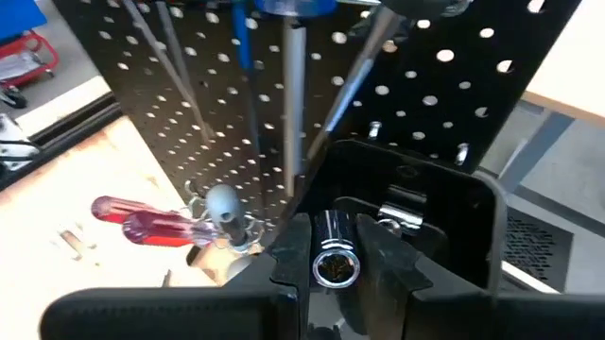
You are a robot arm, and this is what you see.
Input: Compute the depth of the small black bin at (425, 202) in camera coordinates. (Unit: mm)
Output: 191mm
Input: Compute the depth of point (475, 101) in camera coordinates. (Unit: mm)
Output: 146mm
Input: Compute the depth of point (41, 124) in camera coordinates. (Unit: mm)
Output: 635mm
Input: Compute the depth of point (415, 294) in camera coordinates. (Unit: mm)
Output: 57mm
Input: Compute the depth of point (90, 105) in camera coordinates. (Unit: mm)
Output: 647mm
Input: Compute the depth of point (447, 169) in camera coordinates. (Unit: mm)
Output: 169mm
